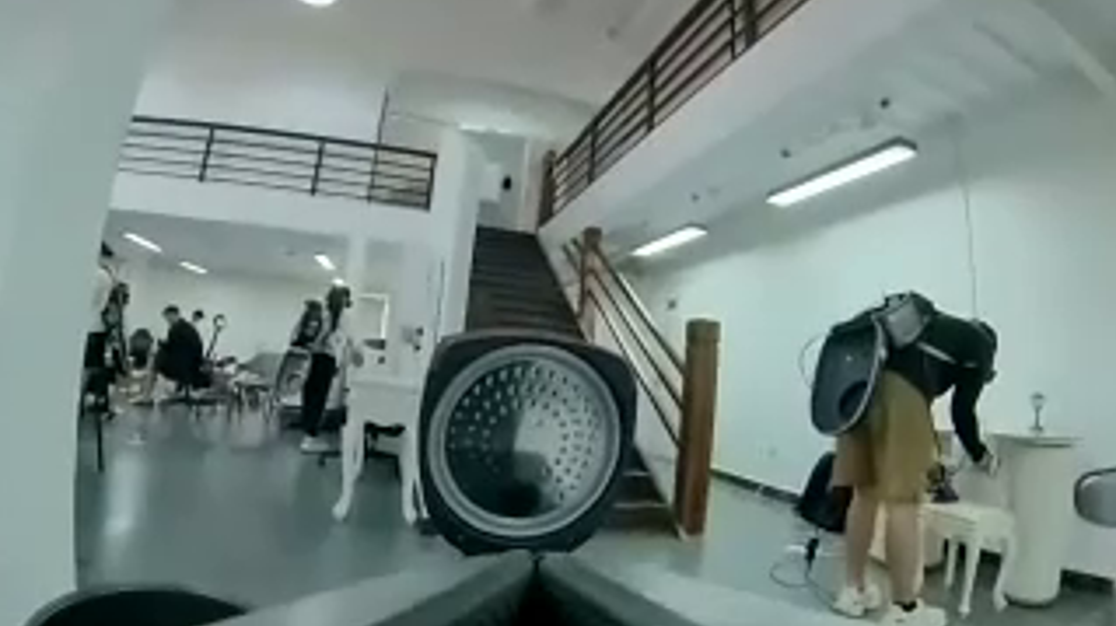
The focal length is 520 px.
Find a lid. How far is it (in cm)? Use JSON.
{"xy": [526, 438], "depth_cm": 61.0}
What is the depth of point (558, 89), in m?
6.364
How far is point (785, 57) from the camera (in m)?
2.456
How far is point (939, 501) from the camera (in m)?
2.181
